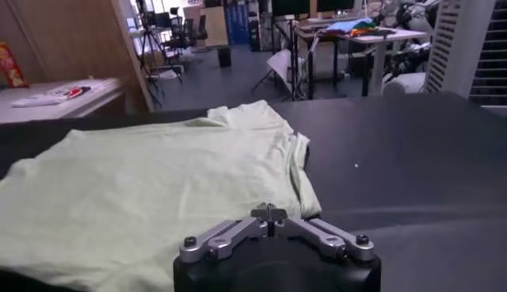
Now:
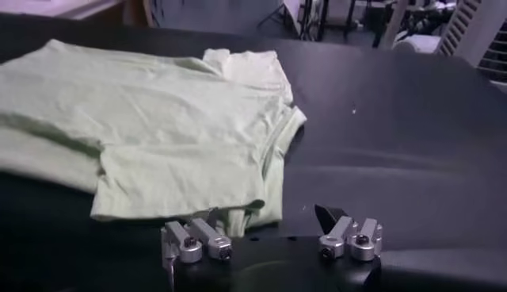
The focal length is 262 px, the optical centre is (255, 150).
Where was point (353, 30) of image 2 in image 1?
[341, 80]
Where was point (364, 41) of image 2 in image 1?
[353, 87]
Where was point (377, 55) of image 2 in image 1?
[367, 103]
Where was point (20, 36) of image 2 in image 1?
[28, 142]
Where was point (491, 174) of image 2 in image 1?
out of view
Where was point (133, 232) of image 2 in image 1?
out of view
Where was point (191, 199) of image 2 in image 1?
out of view
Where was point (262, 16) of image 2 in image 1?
[255, 82]
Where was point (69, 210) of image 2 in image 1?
out of view
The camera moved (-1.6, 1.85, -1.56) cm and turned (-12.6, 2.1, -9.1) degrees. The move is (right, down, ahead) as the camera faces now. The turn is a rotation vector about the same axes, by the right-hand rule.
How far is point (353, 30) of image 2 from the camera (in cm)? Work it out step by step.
Same point in image 1: (341, 80)
Lens distortion: small
Corrected for the turn = (341, 80) rotated by (12.6, -2.1, 9.1) degrees = (352, 30)
Disparity in x = 352 − 353 = -1 px, too small to triangulate
Depth by eye ≈ 336.9 cm
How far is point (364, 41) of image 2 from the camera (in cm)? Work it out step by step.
Same point in image 1: (353, 87)
Lens distortion: small
Corrected for the turn = (353, 87) rotated by (12.6, -2.1, 9.1) degrees = (363, 40)
Disparity in x = 363 − 364 = -1 px, too small to triangulate
Depth by eye ≈ 308.1 cm
